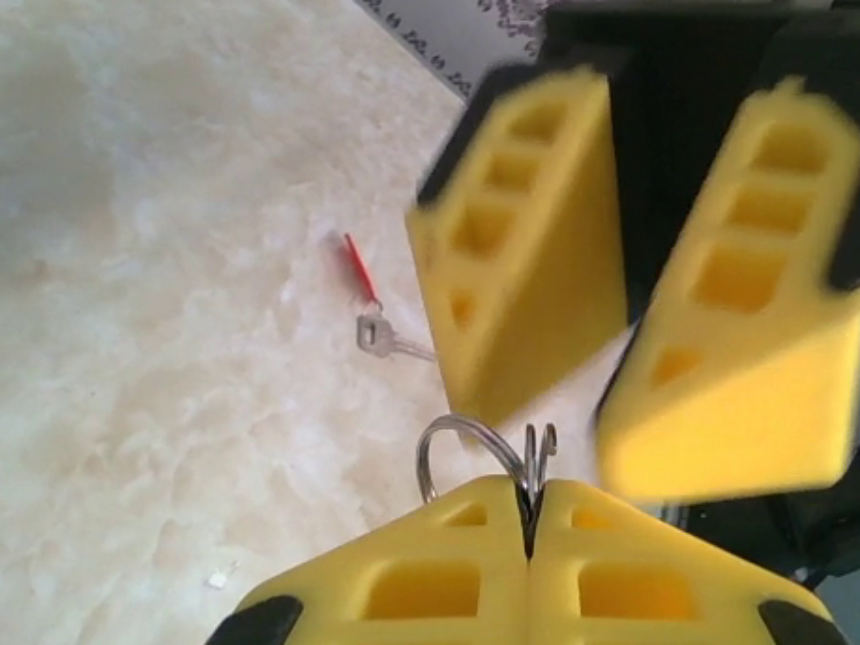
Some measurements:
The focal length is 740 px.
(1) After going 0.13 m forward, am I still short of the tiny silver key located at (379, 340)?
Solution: yep
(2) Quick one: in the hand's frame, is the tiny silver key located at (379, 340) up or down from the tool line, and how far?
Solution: down 0.157 m
